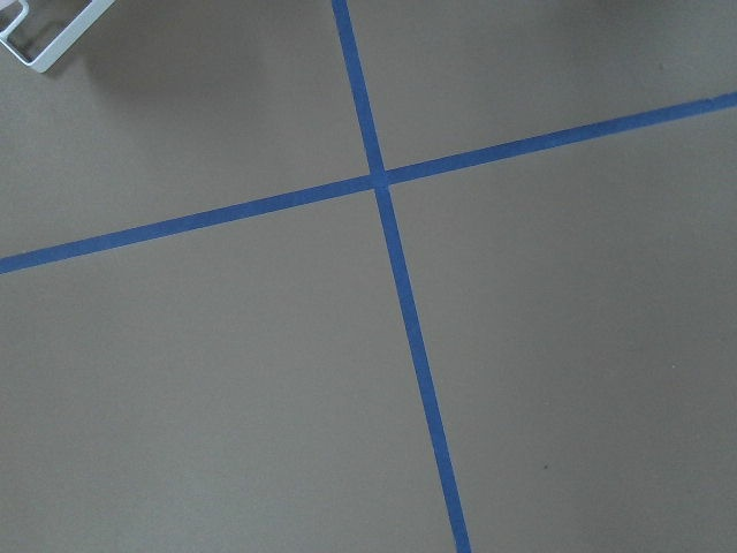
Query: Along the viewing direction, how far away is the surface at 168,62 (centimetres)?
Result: 36.1 cm
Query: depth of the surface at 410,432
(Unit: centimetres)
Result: 36.8 cm
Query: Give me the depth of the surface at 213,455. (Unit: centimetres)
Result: 36.7 cm
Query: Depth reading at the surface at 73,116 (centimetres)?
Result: 36.1 cm
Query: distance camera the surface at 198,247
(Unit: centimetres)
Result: 36.4 cm
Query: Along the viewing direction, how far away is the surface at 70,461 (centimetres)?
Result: 36.6 cm
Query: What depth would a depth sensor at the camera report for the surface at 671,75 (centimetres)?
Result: 36.5 cm
